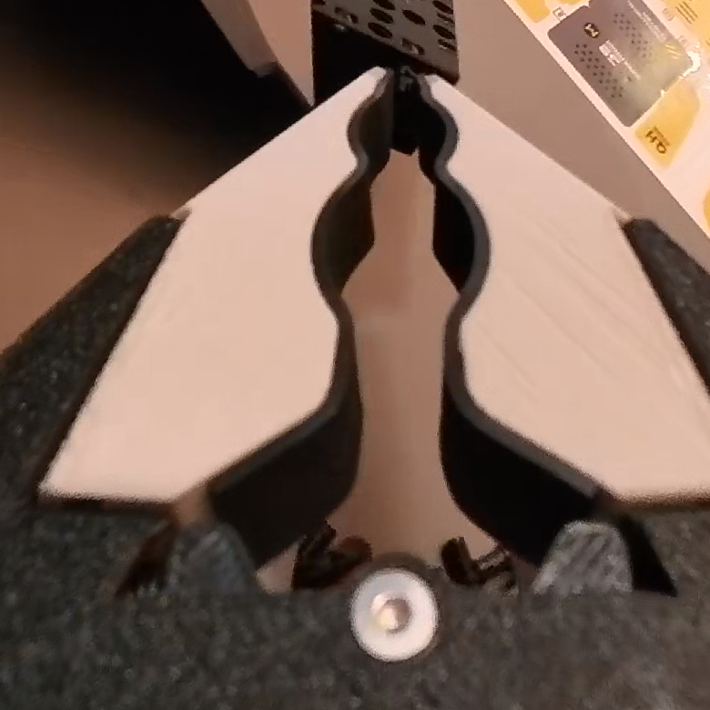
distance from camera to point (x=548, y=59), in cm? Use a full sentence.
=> The z-distance from the camera to point (x=548, y=59) is 21.9 cm.
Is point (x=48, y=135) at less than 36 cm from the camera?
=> Yes
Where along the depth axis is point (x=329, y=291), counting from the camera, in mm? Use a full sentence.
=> The camera is separated from point (x=329, y=291) by 87 mm.
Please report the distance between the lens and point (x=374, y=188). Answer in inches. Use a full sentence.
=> The distance between the lens and point (x=374, y=188) is 7.6 in.
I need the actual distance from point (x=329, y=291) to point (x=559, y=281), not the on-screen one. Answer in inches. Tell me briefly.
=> Straight-line distance, point (x=329, y=291) to point (x=559, y=281): 1.1 in.
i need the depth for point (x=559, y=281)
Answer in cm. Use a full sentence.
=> Measured from the camera, point (x=559, y=281) is 8.5 cm away.
